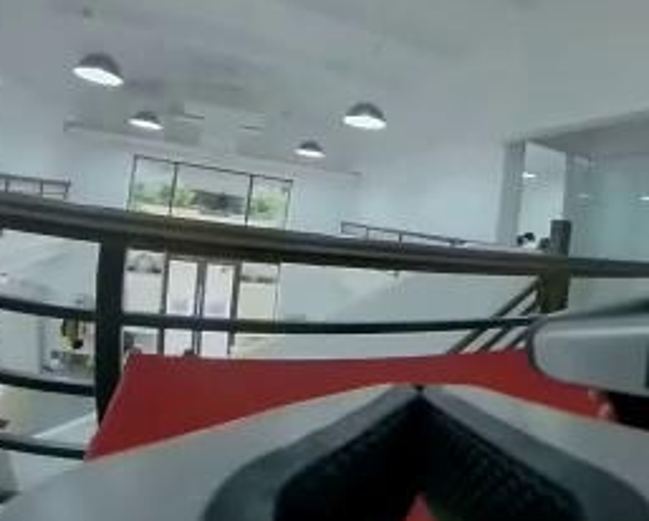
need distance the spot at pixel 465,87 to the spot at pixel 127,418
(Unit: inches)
I get 200in.

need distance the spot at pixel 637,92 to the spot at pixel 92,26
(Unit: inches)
I get 265in.

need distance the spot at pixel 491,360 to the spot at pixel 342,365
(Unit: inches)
I get 17in.

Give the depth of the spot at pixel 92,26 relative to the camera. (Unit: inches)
Looks like 182in.

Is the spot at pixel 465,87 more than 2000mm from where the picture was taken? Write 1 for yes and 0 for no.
1

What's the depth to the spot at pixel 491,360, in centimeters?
Close to 99cm.

